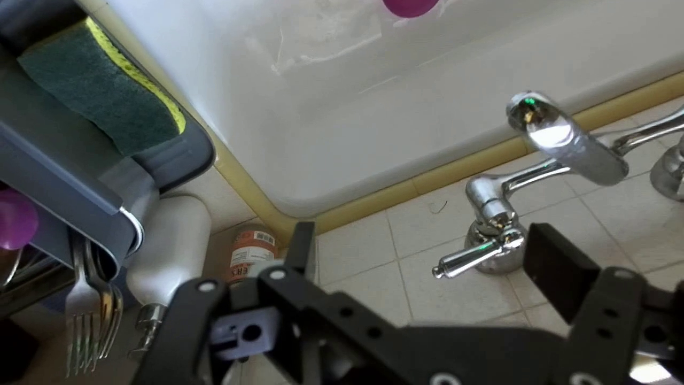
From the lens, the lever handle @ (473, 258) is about 33.3 cm away.
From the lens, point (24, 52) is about 31.6 cm away.
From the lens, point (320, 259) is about 53.9 cm away.
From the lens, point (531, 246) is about 15.6 cm away.
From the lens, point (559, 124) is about 24.7 cm away.
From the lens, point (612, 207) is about 41.5 cm away.
